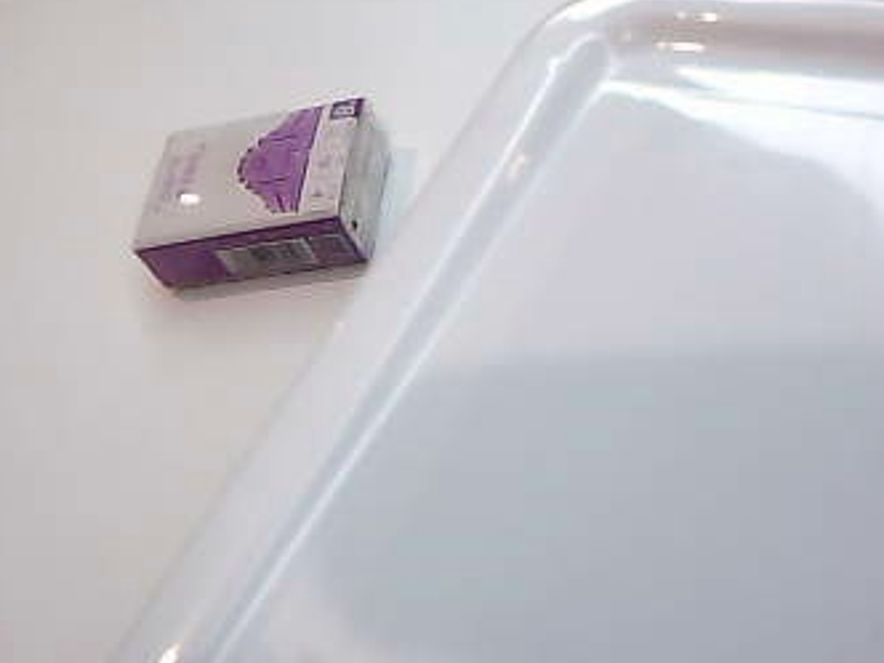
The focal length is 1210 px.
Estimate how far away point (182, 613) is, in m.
0.314
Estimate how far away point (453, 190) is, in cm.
37.2
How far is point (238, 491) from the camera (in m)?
0.334
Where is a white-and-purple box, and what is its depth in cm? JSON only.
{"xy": [272, 193], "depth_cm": 37.9}
